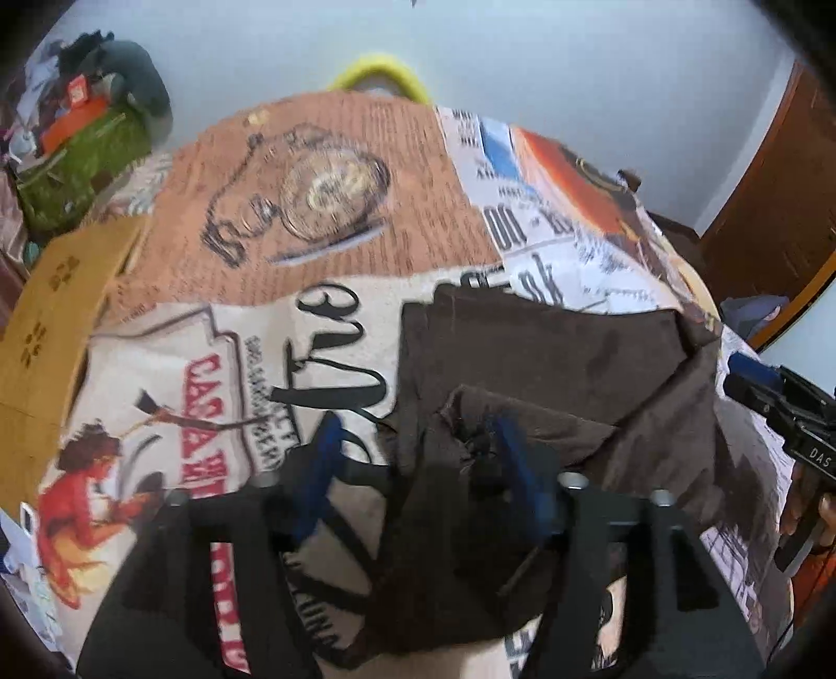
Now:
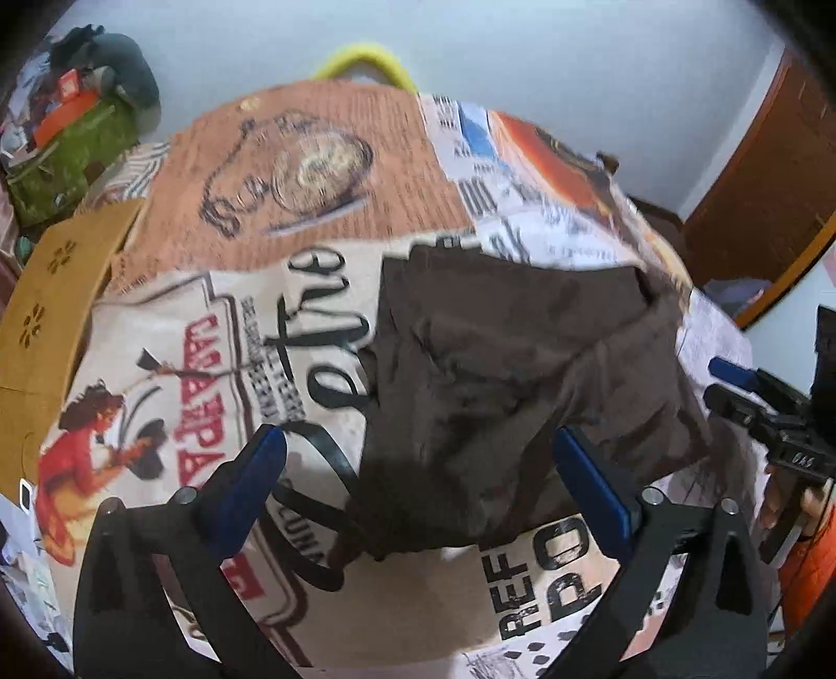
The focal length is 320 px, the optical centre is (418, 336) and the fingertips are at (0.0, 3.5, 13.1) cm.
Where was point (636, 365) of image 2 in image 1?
[680, 434]
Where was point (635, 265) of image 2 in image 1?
[674, 307]
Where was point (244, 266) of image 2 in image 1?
[249, 300]
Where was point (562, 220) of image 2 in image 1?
[597, 255]
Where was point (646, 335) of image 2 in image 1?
[689, 396]
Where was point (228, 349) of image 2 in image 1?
[231, 397]
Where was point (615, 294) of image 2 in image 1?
[656, 345]
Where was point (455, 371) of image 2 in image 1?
[489, 452]
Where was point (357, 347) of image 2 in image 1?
[374, 409]
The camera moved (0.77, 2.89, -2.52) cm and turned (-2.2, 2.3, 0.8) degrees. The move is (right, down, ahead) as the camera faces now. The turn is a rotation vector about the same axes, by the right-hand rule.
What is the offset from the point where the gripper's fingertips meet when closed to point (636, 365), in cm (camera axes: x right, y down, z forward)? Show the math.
Match in image 1: (680, 434)
Lens distortion: too large to triangulate
Estimated depth ≈ 17.1 cm
Right of the camera ≈ 14.1 cm
Down from the camera ≈ 1.9 cm
Offset = (right, down, depth) - fingertips = (14.1, 1.9, 17.1) - (0.0, 3.5, 13.1) = (14.1, -1.6, 4.0) cm
If I closed now, would that point be between the fingertips? no
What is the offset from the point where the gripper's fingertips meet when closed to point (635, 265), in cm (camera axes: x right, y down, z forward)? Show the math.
Match in image 1: (674, 307)
Lens distortion: too large to triangulate
Estimated depth ≈ 22.5 cm
Right of the camera ≈ 18.7 cm
Down from the camera ≈ -6.1 cm
Offset = (right, down, depth) - fingertips = (18.7, -6.1, 22.5) - (0.0, 3.5, 13.1) = (18.7, -9.6, 9.4) cm
If I closed now, would that point be between the fingertips? no
